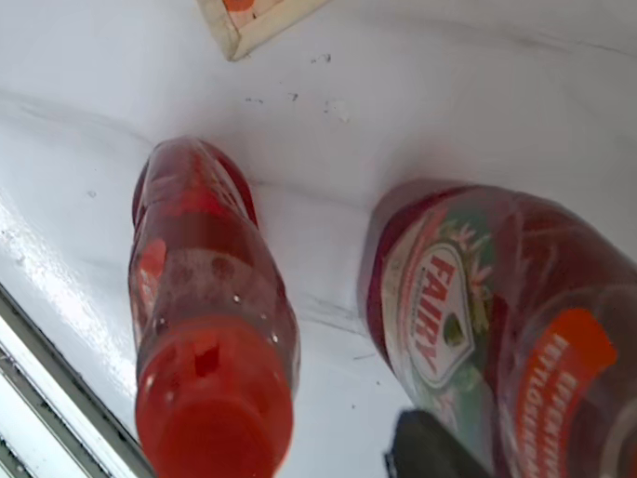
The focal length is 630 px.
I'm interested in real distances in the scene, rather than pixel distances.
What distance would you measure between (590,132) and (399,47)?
96mm

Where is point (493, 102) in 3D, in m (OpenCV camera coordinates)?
(0.081, -0.064, 0.327)

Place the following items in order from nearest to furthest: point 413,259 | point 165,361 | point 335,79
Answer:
1. point 165,361
2. point 413,259
3. point 335,79

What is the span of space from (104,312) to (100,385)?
0.110 feet

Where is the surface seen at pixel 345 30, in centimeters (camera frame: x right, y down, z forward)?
(1.3, -9.7, 30.9)

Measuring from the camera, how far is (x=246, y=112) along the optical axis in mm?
308

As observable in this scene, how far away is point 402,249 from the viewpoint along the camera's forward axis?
0.28 m

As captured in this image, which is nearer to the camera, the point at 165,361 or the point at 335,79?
the point at 165,361

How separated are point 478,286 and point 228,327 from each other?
0.388 feet

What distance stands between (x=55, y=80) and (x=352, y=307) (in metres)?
0.18

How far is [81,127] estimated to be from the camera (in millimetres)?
295

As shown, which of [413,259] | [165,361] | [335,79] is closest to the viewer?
[165,361]

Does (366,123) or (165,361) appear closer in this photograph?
(165,361)

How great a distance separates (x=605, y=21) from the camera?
32.9cm

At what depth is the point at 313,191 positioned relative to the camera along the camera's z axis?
1.046 feet

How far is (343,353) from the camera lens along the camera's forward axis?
0.33 meters

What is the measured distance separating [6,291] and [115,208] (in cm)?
7.1

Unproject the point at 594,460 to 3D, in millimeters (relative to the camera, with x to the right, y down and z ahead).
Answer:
(54, 40, 161)

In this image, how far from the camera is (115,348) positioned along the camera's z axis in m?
0.31

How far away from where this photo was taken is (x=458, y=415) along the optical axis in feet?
0.74

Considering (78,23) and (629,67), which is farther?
(629,67)

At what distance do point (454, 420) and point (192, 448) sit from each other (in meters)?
0.14

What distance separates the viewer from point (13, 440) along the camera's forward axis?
1.029 ft
